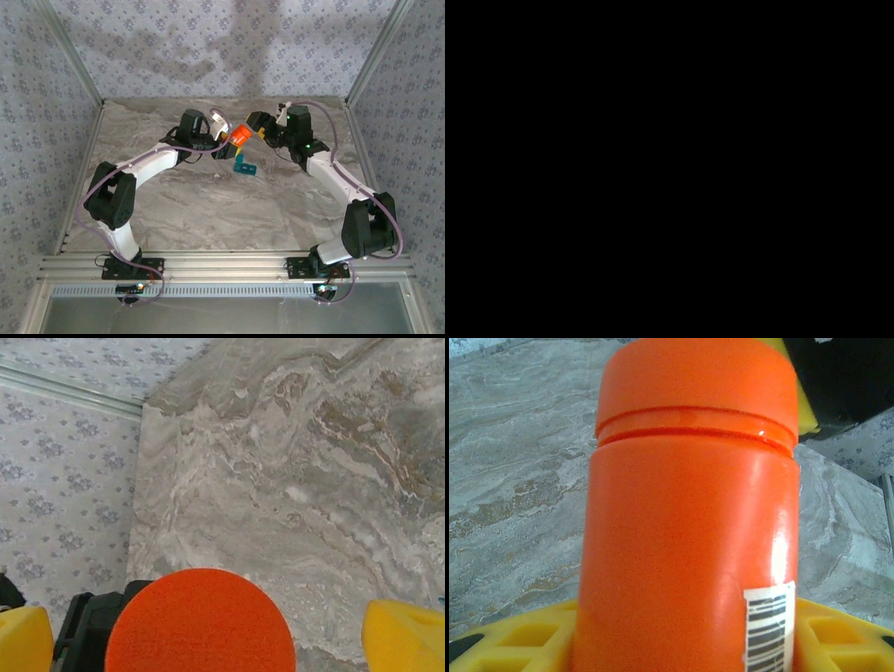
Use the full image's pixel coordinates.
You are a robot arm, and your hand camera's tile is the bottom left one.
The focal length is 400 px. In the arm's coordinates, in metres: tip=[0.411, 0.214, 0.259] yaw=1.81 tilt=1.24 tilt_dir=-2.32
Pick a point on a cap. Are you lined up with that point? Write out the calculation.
Cap: pixel (199, 640)
Where the gripper would land, going straight down: (267, 626)
Offset right in the picture ~ -0.011 m
Offset up in the picture ~ -0.002 m
Picture right, in the arm's axes = (cos(yaw), sin(yaw)) = (cos(1.81), sin(1.81)) = (-0.237, 0.972)
Picture up, in the arm's axes = (-sin(yaw), cos(yaw)) = (-0.972, -0.237)
Move = offset right * picture right + offset up * picture up = -0.011 * (-0.237, 0.972) + (-0.002) * (-0.972, -0.237) = (0.005, -0.010) m
Target = tip + move = (0.411, 0.214) + (0.005, -0.010) = (0.416, 0.204) m
Distance to move = sqrt(0.005**2 + (-0.010)**2) = 0.011 m
Lined up (within 0.02 m)? 0.011 < 0.02, so yes
